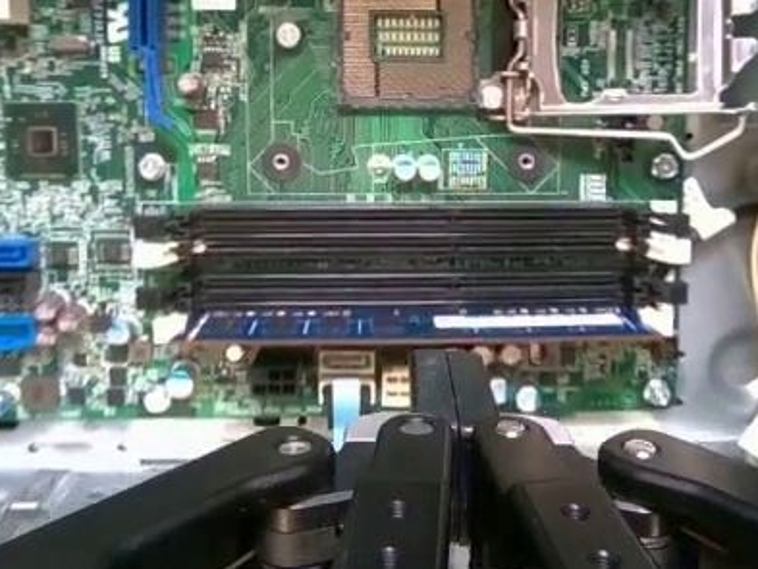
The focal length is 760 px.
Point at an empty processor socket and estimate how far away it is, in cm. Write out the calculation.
Pixel: (400, 35)
Opposite edges: (340, 38), (473, 38)
Size in pixels = 473 - 340 = 133 px
True size ≈ 3.9 cm
Distance = focal length · true size / size in pixels = 760 · 3.9 / 133 = 22.3 cm
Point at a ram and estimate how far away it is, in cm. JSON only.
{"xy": [419, 323], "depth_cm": 22.0}
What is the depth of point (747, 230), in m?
0.247
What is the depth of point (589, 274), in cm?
23.2
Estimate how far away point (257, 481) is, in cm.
10.3
